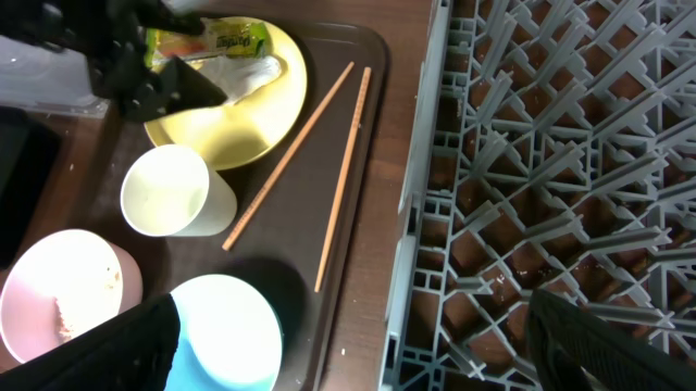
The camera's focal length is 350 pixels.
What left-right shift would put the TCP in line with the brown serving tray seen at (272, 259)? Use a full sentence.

The arm's lateral step to align the jaws with the brown serving tray seen at (272, 259) is 7.1 cm to the left.

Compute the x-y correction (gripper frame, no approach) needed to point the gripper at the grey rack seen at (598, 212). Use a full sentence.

The in-plane displacement from the gripper axis to the grey rack seen at (598, 212) amounts to 22.7 cm to the right and 7.5 cm down.

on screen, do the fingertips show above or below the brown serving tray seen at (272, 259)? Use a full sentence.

The fingertips appear below the brown serving tray seen at (272, 259) in the photo.

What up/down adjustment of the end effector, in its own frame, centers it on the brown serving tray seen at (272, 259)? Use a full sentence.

For the arm to point straight at the brown serving tray seen at (272, 259), its up/down shift in the end effector's frame is 12.9 cm down.

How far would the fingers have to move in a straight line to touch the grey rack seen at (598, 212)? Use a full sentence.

The grey rack seen at (598, 212) lies roughly 31.8 cm from the fingertips.

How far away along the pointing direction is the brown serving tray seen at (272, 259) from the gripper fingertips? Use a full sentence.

The fingertips would draw even with the brown serving tray seen at (272, 259) after a forward move of 21.3 cm.

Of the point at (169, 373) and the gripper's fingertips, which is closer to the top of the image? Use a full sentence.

The gripper's fingertips are closer to the top edge than the point at (169, 373).

